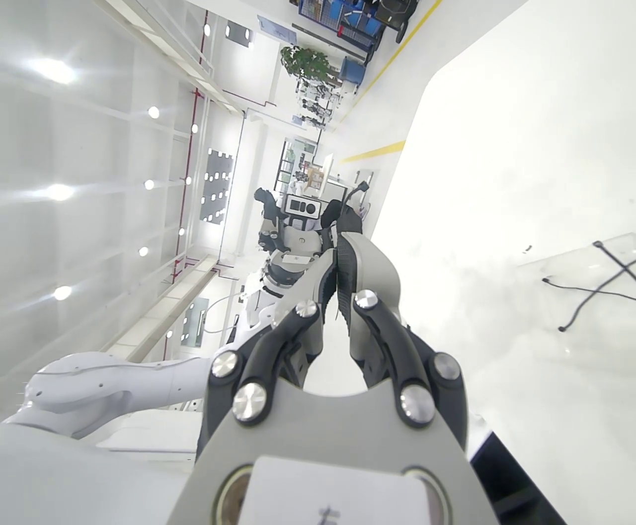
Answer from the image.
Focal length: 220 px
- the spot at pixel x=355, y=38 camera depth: 394.2cm
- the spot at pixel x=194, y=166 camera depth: 621.1cm
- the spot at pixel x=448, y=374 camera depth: 6.6cm
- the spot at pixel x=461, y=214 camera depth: 38.4cm
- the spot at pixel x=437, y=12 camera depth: 216.9cm
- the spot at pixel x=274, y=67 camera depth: 593.9cm
